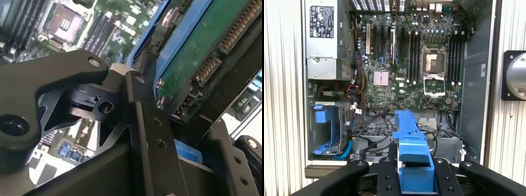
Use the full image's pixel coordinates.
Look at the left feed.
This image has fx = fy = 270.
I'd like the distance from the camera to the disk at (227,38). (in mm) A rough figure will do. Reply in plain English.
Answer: Roughly 98 millimetres from the viewpoint.
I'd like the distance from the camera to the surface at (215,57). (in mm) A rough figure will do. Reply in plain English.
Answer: Roughly 101 millimetres from the viewpoint.
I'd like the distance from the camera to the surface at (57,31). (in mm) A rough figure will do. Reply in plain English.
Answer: Roughly 502 millimetres from the viewpoint.
